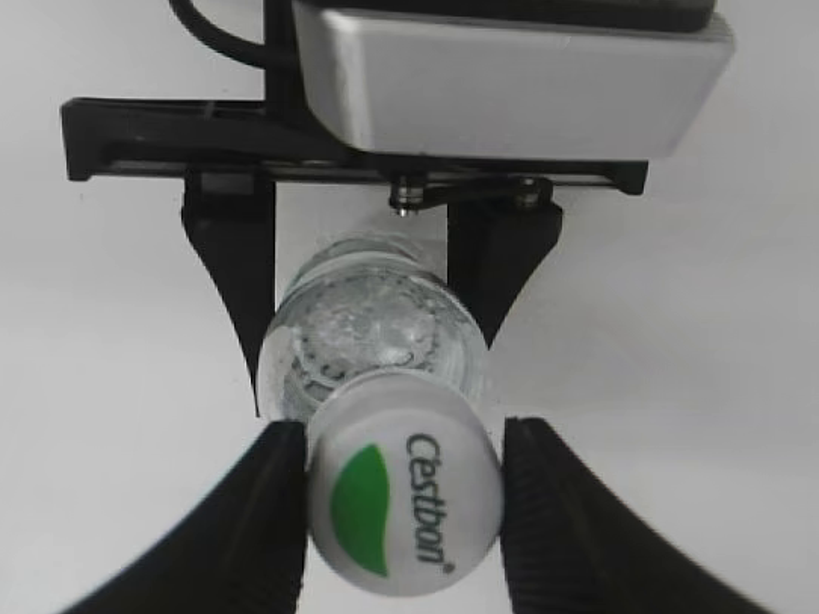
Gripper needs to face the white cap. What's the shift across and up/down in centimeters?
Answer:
0.1 cm to the left; 1.1 cm up
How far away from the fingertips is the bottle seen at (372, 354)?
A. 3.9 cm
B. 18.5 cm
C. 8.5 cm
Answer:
A.
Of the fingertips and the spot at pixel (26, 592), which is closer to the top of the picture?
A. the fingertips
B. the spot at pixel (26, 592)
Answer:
A.
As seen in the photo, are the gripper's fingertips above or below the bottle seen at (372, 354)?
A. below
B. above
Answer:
A.
